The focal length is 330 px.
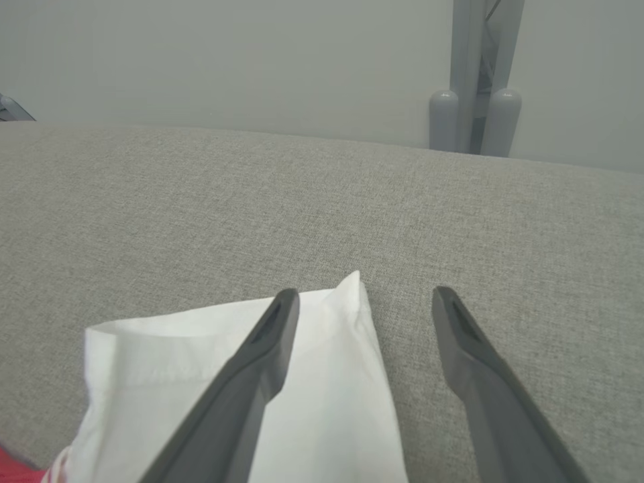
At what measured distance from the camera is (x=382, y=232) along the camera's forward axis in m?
0.161

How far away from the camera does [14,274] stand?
0.708 ft

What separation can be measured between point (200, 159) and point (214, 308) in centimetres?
13.7

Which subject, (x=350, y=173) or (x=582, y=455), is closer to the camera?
(x=582, y=455)

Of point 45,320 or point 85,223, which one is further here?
point 85,223

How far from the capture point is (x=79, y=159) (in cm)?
30.2

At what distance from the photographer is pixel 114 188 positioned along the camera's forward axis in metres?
0.252

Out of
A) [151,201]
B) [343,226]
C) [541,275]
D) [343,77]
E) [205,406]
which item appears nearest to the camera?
[205,406]

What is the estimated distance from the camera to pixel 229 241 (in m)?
0.183

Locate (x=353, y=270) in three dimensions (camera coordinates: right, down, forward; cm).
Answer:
(1.5, 1.3, 14.9)

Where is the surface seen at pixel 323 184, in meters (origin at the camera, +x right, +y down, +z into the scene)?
(0.001, -0.033, 0.197)

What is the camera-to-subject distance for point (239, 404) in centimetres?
6.8

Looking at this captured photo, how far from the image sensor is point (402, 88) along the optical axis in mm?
409

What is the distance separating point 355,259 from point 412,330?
4.4cm

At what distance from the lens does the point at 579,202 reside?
145 mm

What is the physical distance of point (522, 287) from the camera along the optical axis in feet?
0.409

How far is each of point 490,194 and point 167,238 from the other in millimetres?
177

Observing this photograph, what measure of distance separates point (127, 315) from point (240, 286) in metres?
0.057

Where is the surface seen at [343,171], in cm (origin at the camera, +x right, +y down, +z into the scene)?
(1.4, -4.2, 20.2)

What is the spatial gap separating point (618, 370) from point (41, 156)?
1.442 ft

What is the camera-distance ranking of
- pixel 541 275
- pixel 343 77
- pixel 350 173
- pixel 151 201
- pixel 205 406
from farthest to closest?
pixel 343 77, pixel 151 201, pixel 350 173, pixel 541 275, pixel 205 406

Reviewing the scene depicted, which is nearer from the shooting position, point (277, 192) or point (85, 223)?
point (277, 192)

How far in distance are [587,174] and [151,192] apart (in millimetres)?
260
